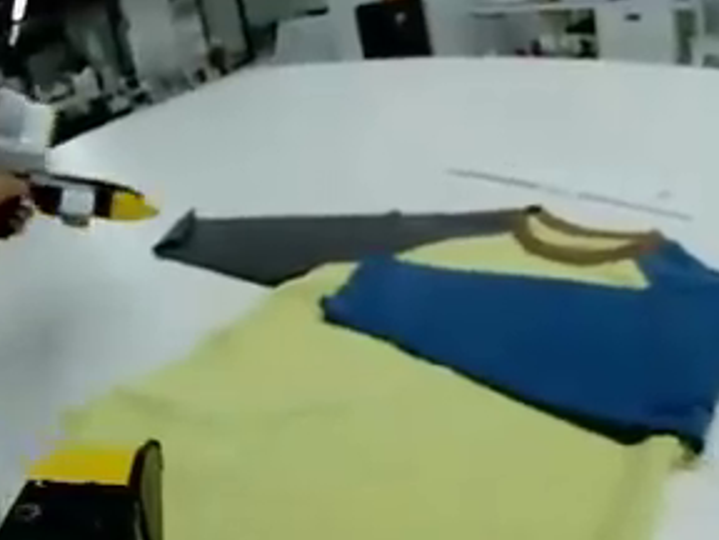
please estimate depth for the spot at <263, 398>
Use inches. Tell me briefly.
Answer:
In camera coordinates, the spot at <263, 398> has a depth of 13.7 in.
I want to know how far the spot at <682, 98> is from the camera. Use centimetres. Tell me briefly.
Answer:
Measured from the camera, the spot at <682, 98> is 65.0 cm away.
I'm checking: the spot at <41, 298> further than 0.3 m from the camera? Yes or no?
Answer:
yes
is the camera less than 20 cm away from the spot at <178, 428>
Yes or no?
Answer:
no
